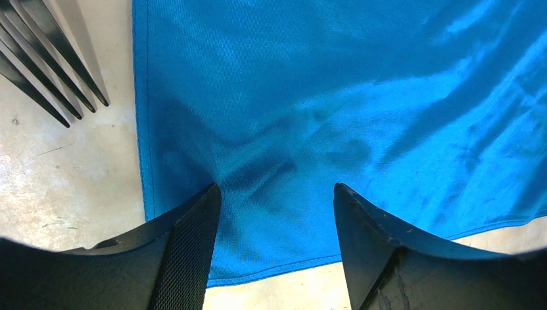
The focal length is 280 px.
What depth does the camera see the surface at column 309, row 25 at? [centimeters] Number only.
14.8
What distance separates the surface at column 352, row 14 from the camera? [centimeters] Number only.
15.6
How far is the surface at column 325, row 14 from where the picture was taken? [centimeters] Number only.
14.9
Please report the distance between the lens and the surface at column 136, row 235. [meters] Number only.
0.082
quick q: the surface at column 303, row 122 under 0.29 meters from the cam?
Yes.
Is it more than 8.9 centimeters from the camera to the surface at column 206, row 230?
Yes.
